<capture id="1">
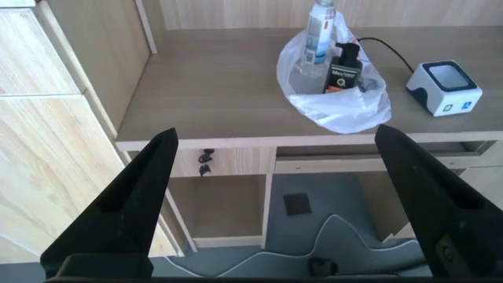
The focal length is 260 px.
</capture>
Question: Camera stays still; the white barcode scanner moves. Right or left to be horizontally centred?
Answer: Left.

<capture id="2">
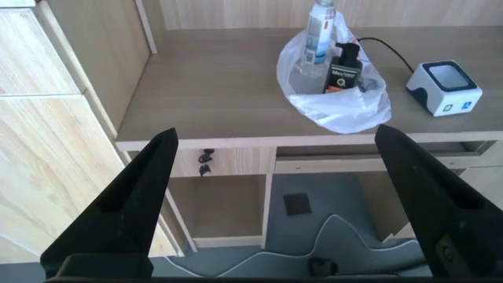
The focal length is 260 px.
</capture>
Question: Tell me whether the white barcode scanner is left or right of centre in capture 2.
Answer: Right.

